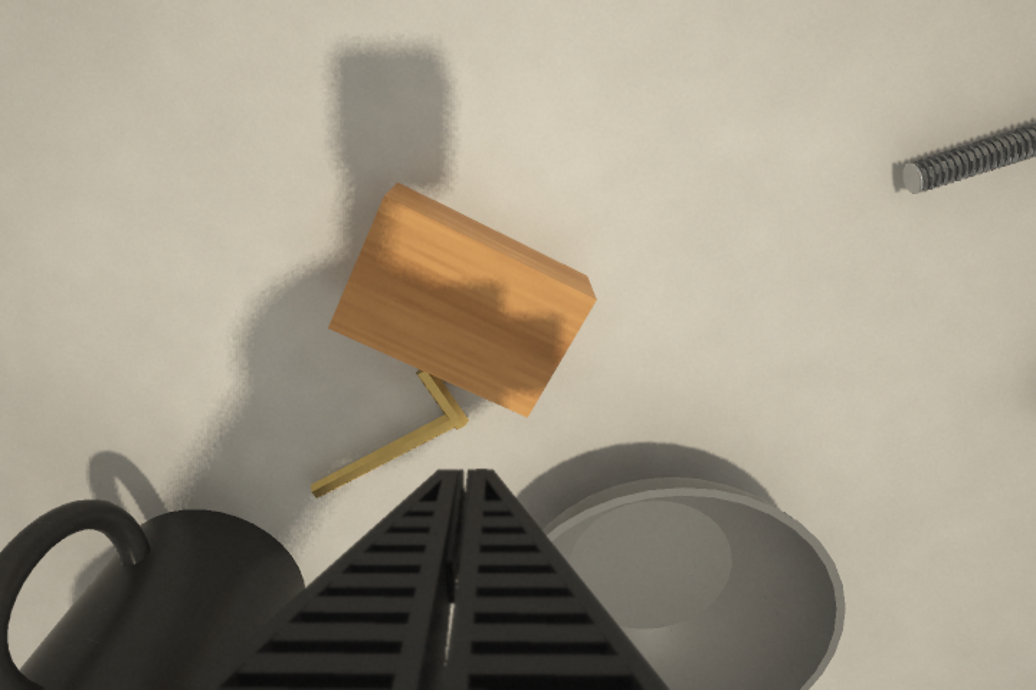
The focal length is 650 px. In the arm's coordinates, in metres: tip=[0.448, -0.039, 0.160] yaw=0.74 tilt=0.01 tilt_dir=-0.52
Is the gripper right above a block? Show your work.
Block: pixel (462, 301)
Where the gripper would land: (484, 303)
Error right in the image ≈ -0.007 m
Error up in the image ≈ 0.001 m
Image right, in the arm's axes = (cos(yaw), sin(yaw)) = (cos(0.74), sin(0.74)) = (0.738, 0.674)
Image up, in the arm's axes = (-sin(yaw), cos(yaw)) = (-0.674, 0.738)
Move = error right · image right + error up · image up = -0.007 · (0.738, 0.674) + 0.001 · (-0.674, 0.738) = (-0.006, -0.004) m
Target = tip + move = (0.448, -0.039) + (-0.006, -0.004) = (0.442, -0.043) m
Length of the move = √((-0.006)² + (-0.004)²) = 0.007 m
Lined up (within 0.02 m)? 0.007 < 0.02, so yes
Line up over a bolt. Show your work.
Bolt: pixel (1006, 148)
Where the gripper would land: (484, 303)
Error right in the image ≈ 0.151 m
Error up in the image ≈ 0.041 m
Image right, in the arm's axes = (cos(yaw), sin(yaw)) = (cos(0.74), sin(0.74)) = (0.738, 0.674)
Image up, in the arm's axes = (-sin(yaw), cos(yaw)) = (-0.674, 0.738)
Move = error right · image right + error up · image up = 0.151 · (0.738, 0.674) + 0.041 · (-0.674, 0.738) = (0.084, 0.132) m
Target = tip + move = (0.448, -0.039) + (0.084, 0.132) = (0.532, 0.093) m
Length of the move = √(0.084² + 0.132²) = 0.156 m
Lined up before the move (within 0.02 m)? 0.156 ≥ 0.02, so no
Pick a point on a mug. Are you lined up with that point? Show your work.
Mug: pixel (134, 603)
Where the gripper would land: (484, 303)
Error right in the image ≈ -0.115 m
Error up in the image ≈ -0.092 m
Image right, in the arm's axes = (cos(yaw), sin(yaw)) = (cos(0.74), sin(0.74)) = (0.738, 0.674)
Image up, in the arm's axes = (-sin(yaw), cos(yaw)) = (-0.674, 0.738)
Move = error right · image right + error up · image up = -0.115 · (0.738, 0.674) + (-0.092) · (-0.674, 0.738) = (-0.023, -0.145) m
Target = tip + move = (0.448, -0.039) + (-0.023, -0.145) = (0.425, -0.184) m
Length of the move = √((-0.023)² + (-0.145)²) = 0.147 m
Lined up (within 0.02 m)? 0.147 ≥ 0.02, so no
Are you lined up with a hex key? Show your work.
Hex key: pixel (402, 443)
Where the gripper would land: (484, 303)
Error right in the image ≈ -0.032 m
Error up in the image ≈ -0.060 m
Image right, in the arm's axes = (cos(yaw), sin(yaw)) = (cos(0.74), sin(0.74)) = (0.738, 0.674)
Image up, in the arm's axes = (-sin(yaw), cos(yaw)) = (-0.674, 0.738)
Move = error right · image right + error up · image up = -0.032 · (0.738, 0.674) + (-0.060) · (-0.674, 0.738) = (0.017, -0.066) m
Target = tip + move = (0.448, -0.039) + (0.017, -0.066) = (0.465, -0.105) m
Length of the move = √(0.017² + (-0.066)²) = 0.068 m
Lined up (within 0.02 m)? 0.068 ≥ 0.02, so no
